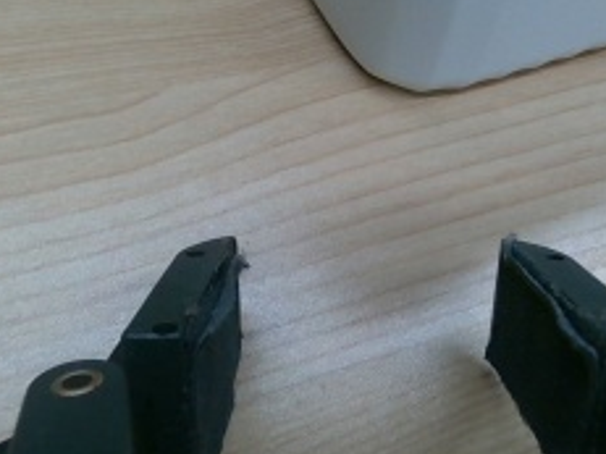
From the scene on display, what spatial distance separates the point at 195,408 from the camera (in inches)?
2.79

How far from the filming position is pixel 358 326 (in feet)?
0.365

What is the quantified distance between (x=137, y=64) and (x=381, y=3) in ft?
0.205

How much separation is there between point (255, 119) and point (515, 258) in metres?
0.072

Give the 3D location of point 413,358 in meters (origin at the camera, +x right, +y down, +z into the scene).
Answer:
(0.021, 0.025, 0.108)

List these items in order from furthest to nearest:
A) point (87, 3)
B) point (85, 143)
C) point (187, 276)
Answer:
point (87, 3)
point (85, 143)
point (187, 276)

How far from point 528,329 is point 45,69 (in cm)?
12.6

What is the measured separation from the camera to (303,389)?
0.341 feet

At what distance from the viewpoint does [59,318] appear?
0.357 ft

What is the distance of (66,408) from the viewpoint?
0.062 metres

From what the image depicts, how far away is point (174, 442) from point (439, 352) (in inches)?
2.26

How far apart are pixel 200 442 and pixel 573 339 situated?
0.050 m

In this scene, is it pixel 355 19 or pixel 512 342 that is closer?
pixel 512 342

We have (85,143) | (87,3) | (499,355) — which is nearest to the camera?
(499,355)

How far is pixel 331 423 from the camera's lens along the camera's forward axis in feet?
0.331

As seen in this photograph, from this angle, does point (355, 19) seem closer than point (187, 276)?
No

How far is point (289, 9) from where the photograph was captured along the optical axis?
0.159 metres

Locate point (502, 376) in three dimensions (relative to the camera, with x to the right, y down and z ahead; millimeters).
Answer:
(38, 28, 106)

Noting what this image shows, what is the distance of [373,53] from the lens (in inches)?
5.37

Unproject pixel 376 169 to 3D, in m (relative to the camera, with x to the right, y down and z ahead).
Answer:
(0.017, -0.013, 0.132)

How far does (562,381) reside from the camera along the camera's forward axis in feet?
0.242

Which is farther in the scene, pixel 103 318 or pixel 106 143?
pixel 106 143

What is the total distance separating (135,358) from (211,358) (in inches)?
0.44
